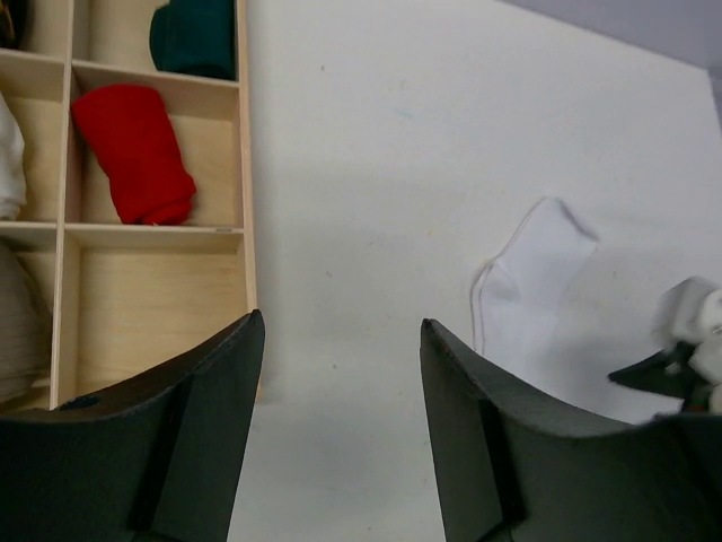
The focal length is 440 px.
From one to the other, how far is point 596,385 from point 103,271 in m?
0.46

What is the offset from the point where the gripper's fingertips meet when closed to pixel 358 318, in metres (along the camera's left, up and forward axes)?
(-0.005, -0.020, 0.219)

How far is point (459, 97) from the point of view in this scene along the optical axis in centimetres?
45.7

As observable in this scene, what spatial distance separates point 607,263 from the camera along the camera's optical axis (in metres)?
0.49

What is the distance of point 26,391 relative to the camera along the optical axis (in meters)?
0.25

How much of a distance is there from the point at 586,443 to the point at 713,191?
2.366 feet

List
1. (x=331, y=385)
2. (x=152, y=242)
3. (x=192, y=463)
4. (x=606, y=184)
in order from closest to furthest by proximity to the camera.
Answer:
(x=192, y=463)
(x=152, y=242)
(x=331, y=385)
(x=606, y=184)

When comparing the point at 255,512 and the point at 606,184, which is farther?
the point at 606,184

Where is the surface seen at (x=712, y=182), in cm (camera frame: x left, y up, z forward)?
(-47.8, 12.4, 59.1)

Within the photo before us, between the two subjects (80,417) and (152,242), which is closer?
(80,417)

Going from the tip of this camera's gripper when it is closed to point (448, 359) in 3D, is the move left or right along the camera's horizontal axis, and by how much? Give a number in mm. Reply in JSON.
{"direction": "right", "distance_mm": 27}

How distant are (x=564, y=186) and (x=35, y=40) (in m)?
0.49

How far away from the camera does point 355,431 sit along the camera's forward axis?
34.9 cm

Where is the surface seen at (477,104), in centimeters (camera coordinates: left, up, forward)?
(-12.5, 17.9, 46.3)

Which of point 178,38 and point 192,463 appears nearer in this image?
point 192,463

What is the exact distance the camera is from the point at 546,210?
1.542 feet

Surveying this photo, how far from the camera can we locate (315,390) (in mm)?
343

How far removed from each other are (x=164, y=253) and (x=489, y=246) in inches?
11.51

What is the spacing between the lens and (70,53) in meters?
0.28

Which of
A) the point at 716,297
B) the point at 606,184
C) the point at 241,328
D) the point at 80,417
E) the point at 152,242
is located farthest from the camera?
the point at 606,184

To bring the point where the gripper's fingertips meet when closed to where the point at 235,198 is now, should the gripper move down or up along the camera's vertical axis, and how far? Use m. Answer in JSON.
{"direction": "up", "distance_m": 0.076}

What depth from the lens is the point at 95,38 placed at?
1.070ft

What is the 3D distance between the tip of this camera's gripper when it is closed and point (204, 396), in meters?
0.06

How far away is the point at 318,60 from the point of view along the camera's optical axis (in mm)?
402

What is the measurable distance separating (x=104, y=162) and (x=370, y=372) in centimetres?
24.6

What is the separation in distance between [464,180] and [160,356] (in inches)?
12.37

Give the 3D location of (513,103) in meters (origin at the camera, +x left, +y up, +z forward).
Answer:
(-0.170, 0.188, 0.484)
